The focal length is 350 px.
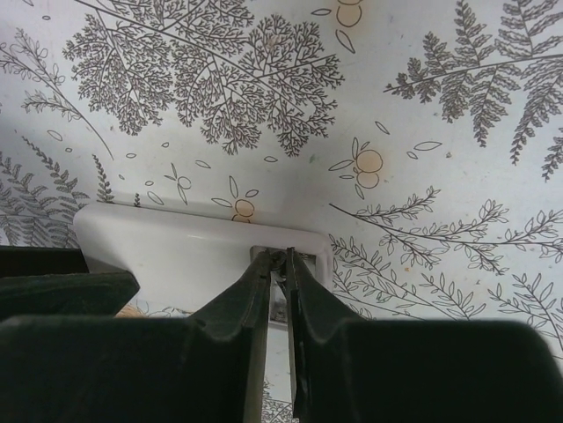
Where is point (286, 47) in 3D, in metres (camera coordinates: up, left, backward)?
(0.061, -0.002, -0.126)

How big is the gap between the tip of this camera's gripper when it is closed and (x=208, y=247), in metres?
0.03

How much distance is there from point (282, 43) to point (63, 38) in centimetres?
9.8

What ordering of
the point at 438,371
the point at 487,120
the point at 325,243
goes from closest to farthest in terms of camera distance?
1. the point at 438,371
2. the point at 487,120
3. the point at 325,243

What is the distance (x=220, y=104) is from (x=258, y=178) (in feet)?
0.11

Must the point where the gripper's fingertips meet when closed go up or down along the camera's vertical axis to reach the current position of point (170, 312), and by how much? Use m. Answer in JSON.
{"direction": "down", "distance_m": 0.041}

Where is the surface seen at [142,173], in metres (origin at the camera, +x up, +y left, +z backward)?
(0.021, 0.069, -0.170)

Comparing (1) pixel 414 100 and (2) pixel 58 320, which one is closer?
(2) pixel 58 320

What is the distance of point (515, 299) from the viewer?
0.15 meters

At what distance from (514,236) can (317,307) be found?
9.8 cm

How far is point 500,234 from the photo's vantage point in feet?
0.45

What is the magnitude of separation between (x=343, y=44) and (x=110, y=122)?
4.37 inches

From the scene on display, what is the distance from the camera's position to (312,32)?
12.1 centimetres

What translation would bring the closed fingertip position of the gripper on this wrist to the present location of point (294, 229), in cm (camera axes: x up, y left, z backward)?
(1.3, -0.7, -1.2)

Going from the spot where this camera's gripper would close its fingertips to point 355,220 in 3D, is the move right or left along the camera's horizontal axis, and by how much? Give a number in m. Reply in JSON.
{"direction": "right", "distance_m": 0.034}

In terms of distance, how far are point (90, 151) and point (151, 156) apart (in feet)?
0.12

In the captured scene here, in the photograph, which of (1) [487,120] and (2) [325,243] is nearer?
(1) [487,120]

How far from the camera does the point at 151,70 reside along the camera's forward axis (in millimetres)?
143

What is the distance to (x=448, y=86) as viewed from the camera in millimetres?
118

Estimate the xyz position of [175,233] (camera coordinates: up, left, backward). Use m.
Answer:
(-0.009, 0.049, -0.159)

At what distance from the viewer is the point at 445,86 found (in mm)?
118

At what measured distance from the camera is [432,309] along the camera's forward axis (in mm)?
162

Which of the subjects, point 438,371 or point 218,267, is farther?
point 218,267

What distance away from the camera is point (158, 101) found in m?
0.15

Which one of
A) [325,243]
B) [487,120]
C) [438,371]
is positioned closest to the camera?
[438,371]

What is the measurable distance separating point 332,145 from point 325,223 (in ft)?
0.12

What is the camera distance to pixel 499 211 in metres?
0.13
